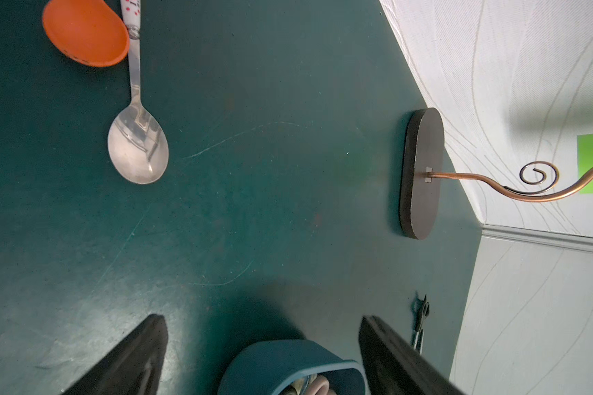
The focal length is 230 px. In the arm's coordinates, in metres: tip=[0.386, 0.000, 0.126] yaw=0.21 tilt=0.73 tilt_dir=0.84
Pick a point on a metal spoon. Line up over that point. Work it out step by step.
Metal spoon: pixel (138, 147)
Going straight down, the gripper lands at: (182, 258)
Offset right in the picture ≈ -0.032 m
Offset up in the picture ≈ 0.078 m
Picture right, in the arm's axes = (cos(yaw), sin(yaw)) = (cos(0.21), sin(0.21)) = (0.978, 0.208)
Picture up, in the arm's axes = (-sin(yaw), cos(yaw)) = (-0.208, 0.978)
Move = offset right × picture right + offset up × picture up = -0.032 × (0.978, 0.208) + 0.078 × (-0.208, 0.978) = (-0.048, 0.070) m
Target = tip + move = (0.386, 0.000) + (-0.048, 0.070) = (0.338, 0.070) m
Length of the move = √((-0.048)² + 0.070²) = 0.085 m
Lined up already (within 0.02 m)? 0.085 ≥ 0.02, so no
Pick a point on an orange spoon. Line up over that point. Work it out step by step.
Orange spoon: pixel (85, 29)
Going straight down, the gripper lands at: (182, 258)
Offset right in the picture ≈ -0.057 m
Offset up in the picture ≈ 0.142 m
Picture right, in the arm's axes = (cos(yaw), sin(yaw)) = (cos(0.21), sin(0.21)) = (0.978, 0.208)
Picture up, in the arm's axes = (-sin(yaw), cos(yaw)) = (-0.208, 0.978)
Move = offset right × picture right + offset up × picture up = -0.057 × (0.978, 0.208) + 0.142 × (-0.208, 0.978) = (-0.085, 0.127) m
Target = tip + move = (0.386, 0.000) + (-0.085, 0.127) = (0.301, 0.127) m
Length of the move = √((-0.085)² + 0.127²) = 0.153 m
Lined up already (within 0.02 m)? 0.153 ≥ 0.02, so no
